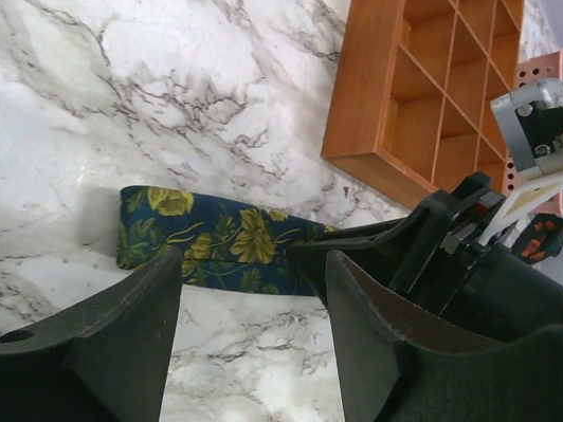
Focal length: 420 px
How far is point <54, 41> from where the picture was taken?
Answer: 7.4 in
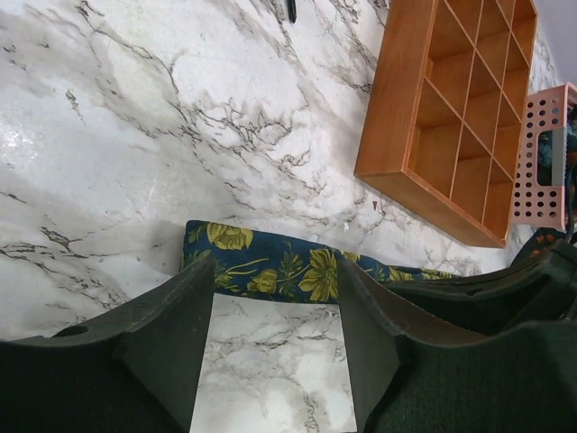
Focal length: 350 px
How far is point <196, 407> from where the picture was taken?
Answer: 8.8 in
